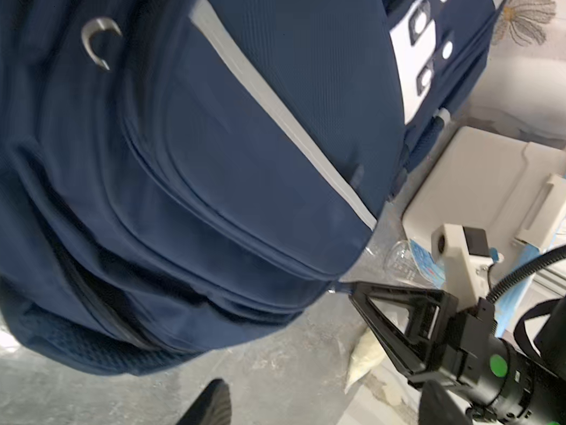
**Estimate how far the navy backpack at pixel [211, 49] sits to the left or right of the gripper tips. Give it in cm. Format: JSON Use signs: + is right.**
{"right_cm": -4.0}

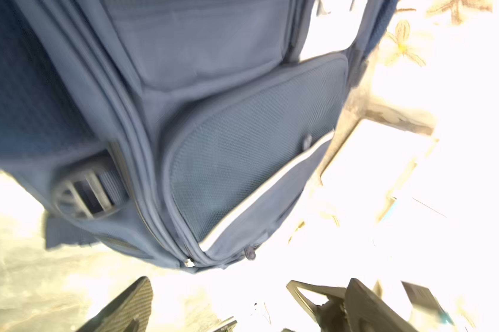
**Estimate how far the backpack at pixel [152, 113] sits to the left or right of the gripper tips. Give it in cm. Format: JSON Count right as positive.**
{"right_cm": -4.2}

